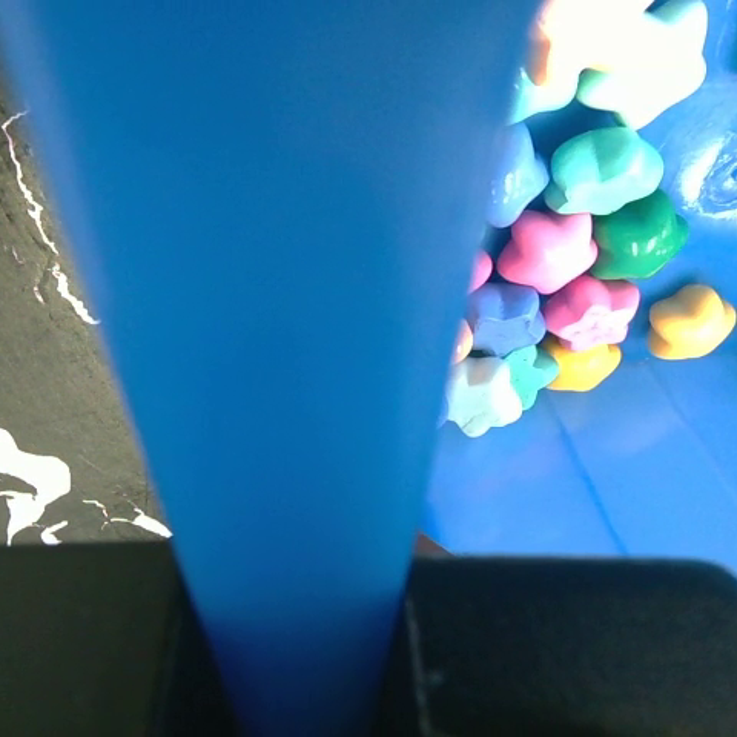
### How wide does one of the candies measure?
2.3 cm

